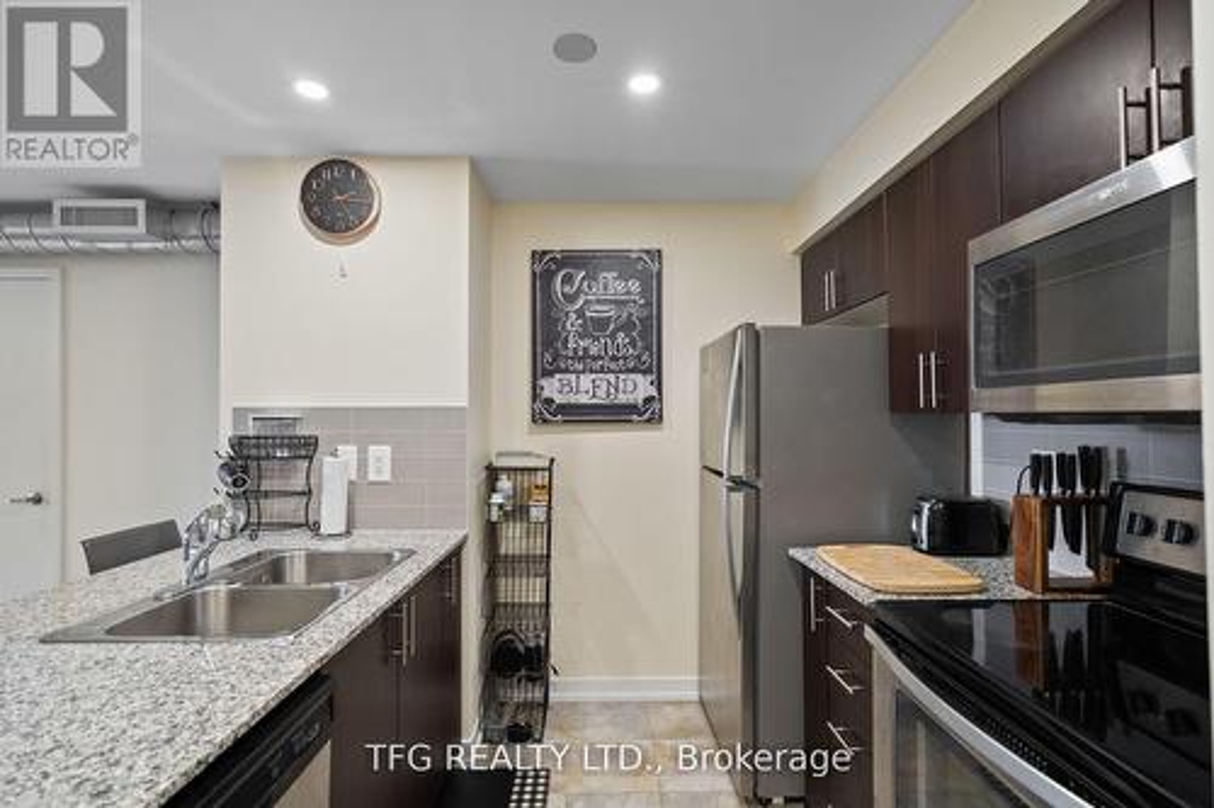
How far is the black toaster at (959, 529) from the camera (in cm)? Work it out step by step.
Edge pixels: (910, 524), (1008, 527)
True size ~ 30.9 cm
Apparent size = sqrt((1008 - 910)**2 + (527 - 524)**2) = 98 px
Focal length ~ 630 px
Distance = focal length * true size / apparent size = 630 * 30.9 / 98 = 198.6 cm
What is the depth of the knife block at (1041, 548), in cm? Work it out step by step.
Edge pixels: (1012, 563), (1111, 564)
True size ~ 24.9 cm
Apparent size = sqrt((1111 - 1012)**2 + (564 - 563)**2) = 99 px
Distance = focal length * true size / apparent size = 630 * 24.9 / 99 = 158.5 cm
